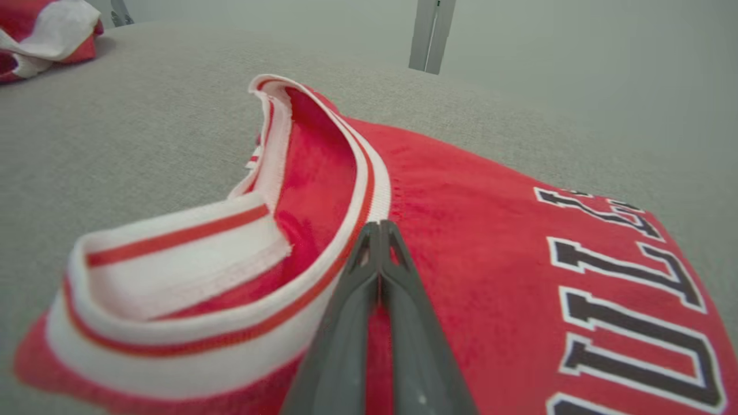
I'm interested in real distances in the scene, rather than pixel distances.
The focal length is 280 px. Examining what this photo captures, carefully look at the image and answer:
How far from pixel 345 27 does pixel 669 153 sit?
63.0 centimetres

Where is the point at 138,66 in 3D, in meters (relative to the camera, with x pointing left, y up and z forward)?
(0.235, 0.143, 0.282)

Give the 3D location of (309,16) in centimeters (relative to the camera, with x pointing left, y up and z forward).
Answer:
(13.9, 44.8, 66.5)

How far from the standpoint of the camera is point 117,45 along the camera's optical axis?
1.074 ft

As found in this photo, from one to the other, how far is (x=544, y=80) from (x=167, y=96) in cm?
62.3

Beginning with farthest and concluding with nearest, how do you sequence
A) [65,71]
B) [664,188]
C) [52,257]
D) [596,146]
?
[65,71] > [596,146] > [664,188] > [52,257]

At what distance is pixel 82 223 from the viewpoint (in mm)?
153

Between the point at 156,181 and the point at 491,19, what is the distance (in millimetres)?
605

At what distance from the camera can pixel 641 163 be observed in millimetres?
230

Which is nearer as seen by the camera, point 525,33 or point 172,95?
point 172,95

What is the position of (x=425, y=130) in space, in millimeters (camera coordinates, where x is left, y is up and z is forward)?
(-46, 60, 226)

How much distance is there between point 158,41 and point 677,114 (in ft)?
2.725

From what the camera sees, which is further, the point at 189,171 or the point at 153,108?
the point at 153,108

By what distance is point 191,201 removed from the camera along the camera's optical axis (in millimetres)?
164

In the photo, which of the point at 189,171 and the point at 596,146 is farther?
the point at 596,146

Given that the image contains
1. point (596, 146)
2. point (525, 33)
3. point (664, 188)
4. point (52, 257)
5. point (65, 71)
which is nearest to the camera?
point (52, 257)

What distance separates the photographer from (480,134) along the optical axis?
0.231 metres

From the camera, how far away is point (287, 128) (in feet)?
0.559

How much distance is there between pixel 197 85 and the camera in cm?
25.8

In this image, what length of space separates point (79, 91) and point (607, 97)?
769 millimetres

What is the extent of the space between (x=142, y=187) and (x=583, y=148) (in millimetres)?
327

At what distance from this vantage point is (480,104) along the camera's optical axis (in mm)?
276

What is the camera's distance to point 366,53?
0.665 m
